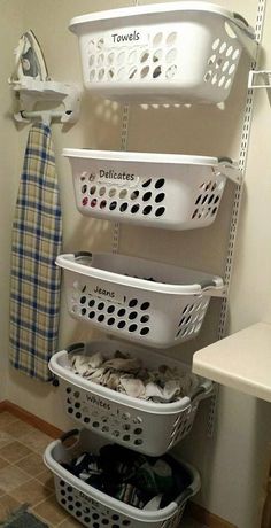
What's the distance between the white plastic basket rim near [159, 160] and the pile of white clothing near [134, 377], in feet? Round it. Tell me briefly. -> Looks like 3 feet.
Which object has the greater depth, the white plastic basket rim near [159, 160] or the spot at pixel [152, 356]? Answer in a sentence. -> The spot at pixel [152, 356] is farther.
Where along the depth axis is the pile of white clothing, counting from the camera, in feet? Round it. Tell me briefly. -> 9 feet from the camera.
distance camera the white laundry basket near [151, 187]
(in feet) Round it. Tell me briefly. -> Roughly 8 feet from the viewpoint.
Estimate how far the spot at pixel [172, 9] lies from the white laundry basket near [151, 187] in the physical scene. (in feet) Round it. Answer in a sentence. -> My estimate is 2 feet.
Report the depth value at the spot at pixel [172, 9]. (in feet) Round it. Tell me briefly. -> Around 8 feet.
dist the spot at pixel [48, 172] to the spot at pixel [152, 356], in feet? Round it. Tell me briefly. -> approx 3 feet
